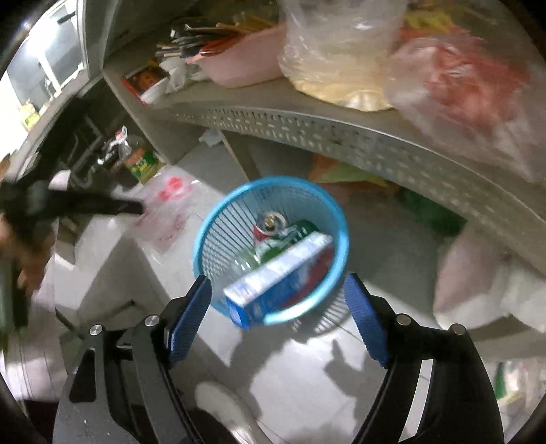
Along the camera's viewing axis, the surface at (196,231) is 716 mm out.
The camera is separated from the surface at (344,167) by 464 mm.
The surface at (292,394) appears at a camera distance of 360 mm.
A string stretched from the surface at (292,394) to the surface at (133,86) would measure 1204 mm.
The image puts the surface at (133,86) at a depth of 596 mm.
The vector from the surface at (196,231) to the surface at (443,266) has a length of 751 mm.
The camera is separated from the surface at (308,377) by 375 mm.
The surface at (443,266) lies at roughly 332 mm from the camera.
